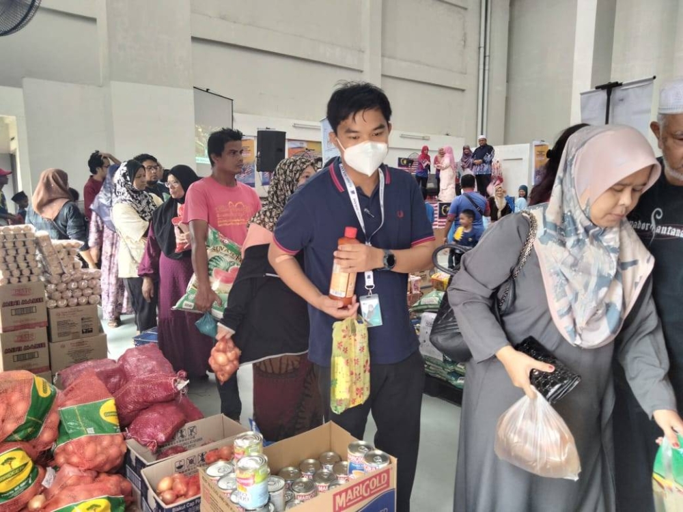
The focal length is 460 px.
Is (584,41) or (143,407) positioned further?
(584,41)

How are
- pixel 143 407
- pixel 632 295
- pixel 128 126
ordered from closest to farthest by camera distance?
pixel 632 295
pixel 143 407
pixel 128 126

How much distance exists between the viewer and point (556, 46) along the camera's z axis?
483 inches

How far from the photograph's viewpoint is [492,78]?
13.1m

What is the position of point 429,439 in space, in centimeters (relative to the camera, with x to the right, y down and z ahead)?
(48, 100, 250)

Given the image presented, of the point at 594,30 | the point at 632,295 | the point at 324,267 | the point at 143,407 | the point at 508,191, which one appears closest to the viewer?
the point at 632,295

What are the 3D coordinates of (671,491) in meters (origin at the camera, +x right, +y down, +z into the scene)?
(0.83, 0.59, 1.16)

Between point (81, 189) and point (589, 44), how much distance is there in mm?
8734

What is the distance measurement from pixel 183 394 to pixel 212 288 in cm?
55

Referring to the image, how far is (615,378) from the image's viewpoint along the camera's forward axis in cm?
153

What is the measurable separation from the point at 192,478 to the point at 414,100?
11830mm

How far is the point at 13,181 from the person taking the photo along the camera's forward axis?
7430 mm

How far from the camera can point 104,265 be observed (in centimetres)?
448

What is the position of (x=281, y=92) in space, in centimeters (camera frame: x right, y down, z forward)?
(-125, -342, 959)

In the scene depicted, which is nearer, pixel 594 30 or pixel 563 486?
pixel 563 486

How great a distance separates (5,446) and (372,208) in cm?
146

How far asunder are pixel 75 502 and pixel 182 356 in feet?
5.53

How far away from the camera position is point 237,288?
1.77 m

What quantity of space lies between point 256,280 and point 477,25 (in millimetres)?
13683

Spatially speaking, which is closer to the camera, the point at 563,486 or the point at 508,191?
the point at 563,486

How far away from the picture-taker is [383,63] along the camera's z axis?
36.7 feet

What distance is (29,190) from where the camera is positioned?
6.70 meters

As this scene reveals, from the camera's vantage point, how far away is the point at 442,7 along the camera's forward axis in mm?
12266
